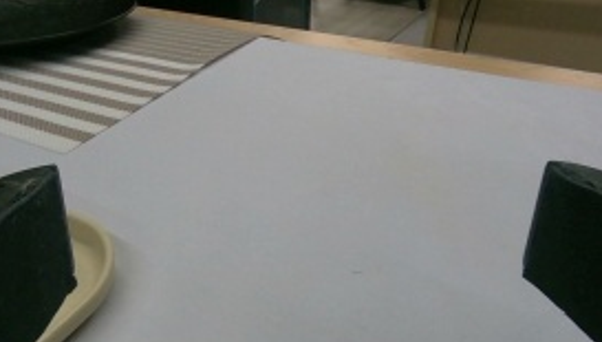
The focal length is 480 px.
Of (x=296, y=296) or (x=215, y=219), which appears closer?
(x=296, y=296)

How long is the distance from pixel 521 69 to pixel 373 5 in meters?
2.53

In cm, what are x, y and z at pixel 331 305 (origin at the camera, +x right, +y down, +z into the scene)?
(1.1, 5.0, 17.9)

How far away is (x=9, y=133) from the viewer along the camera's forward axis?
287 mm

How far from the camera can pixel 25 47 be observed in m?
0.40

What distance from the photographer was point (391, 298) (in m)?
0.18

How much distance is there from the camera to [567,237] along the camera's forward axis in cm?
8.7

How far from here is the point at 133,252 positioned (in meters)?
0.20

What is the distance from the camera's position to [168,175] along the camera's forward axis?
0.25 metres

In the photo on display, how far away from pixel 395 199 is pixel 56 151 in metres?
0.19

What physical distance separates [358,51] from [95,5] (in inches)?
10.87

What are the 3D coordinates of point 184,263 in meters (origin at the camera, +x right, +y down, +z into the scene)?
(-0.049, 0.039, 0.196)

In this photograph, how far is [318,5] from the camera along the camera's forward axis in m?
2.78

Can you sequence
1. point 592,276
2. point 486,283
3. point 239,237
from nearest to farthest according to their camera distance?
point 592,276 < point 486,283 < point 239,237

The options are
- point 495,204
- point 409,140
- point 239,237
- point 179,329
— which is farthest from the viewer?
point 409,140

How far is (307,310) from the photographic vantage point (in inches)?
6.97

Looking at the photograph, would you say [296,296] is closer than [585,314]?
No

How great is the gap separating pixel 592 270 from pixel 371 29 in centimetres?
244.3

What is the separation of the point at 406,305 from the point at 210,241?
0.284ft

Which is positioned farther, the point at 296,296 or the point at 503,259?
the point at 503,259

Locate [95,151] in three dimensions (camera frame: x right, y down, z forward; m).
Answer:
(-0.120, -0.012, 0.273)

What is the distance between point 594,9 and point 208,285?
1.43 meters

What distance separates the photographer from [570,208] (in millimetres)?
86
